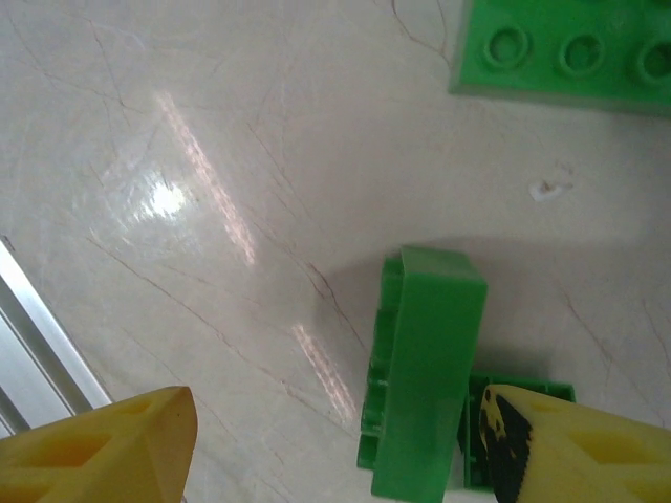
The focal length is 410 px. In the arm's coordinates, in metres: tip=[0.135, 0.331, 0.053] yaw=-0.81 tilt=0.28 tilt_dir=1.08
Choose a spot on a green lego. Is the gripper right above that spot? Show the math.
Green lego: pixel (421, 367)
Where the gripper would land: (348, 336)
Error right in the picture ≈ 0.020 m
Error up in the picture ≈ 0.005 m (measured in the arm's xy plane; from this camera angle, the point appears below the landing spot)
Picture right, in the arm's axes = (cos(yaw), sin(yaw)) = (cos(-0.81), sin(-0.81)) = (0.689, -0.724)
Picture up, in the arm's axes = (-sin(yaw), cos(yaw)) = (0.724, 0.689)
Move = error right · picture right + error up · picture up = 0.020 · (0.689, -0.724) + 0.005 · (0.724, 0.689) = (0.017, -0.011) m
Target = tip + move = (0.135, 0.331) + (0.017, -0.011) = (0.152, 0.320) m
Length of the move = √(0.017² + (-0.011)²) = 0.02025 m
Lined up (within 0.02 m)? 0.02025 ≥ 0.02, so no
